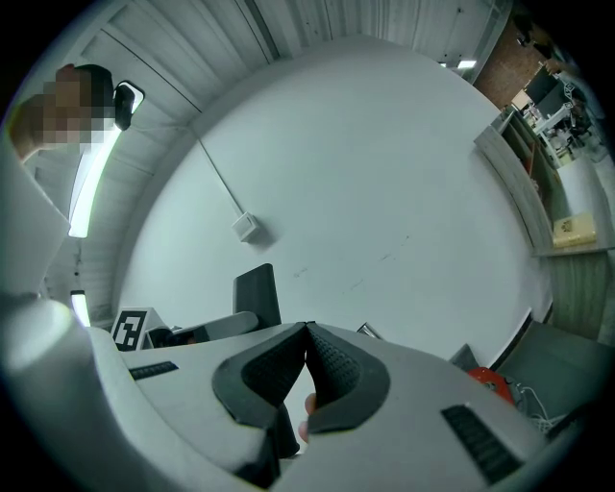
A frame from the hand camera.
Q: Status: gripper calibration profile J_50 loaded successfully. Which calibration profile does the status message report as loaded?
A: The status message reports that calibration profile J_50 is loaded.
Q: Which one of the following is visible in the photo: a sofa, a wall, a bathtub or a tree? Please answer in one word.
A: Wall
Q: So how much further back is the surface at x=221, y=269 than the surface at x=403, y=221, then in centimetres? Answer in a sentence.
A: The additional distance from the camera to the surface at x=221, y=269, beyond the surface at x=403, y=221, is 13.8 cm.
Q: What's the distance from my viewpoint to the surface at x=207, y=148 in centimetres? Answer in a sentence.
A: The surface at x=207, y=148 lies at roughly 71.3 cm from the camera.
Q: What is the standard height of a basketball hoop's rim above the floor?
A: Ten feet (about 3.05 metres)
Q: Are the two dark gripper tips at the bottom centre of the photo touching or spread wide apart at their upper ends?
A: Touching at their upper ends
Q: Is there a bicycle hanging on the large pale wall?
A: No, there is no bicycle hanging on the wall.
